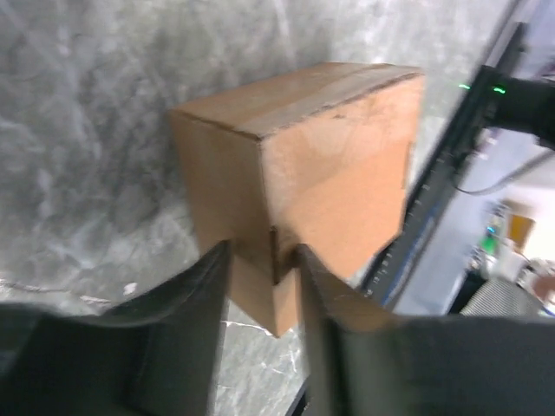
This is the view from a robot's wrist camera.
By my estimate, the point at column 75, row 52 is 11.5 centimetres from the camera.
By my estimate, the box located at column 329, row 165 is 14.0 centimetres from the camera.
By my estimate, the point at column 467, row 237 is 70.1 centimetres from the camera.
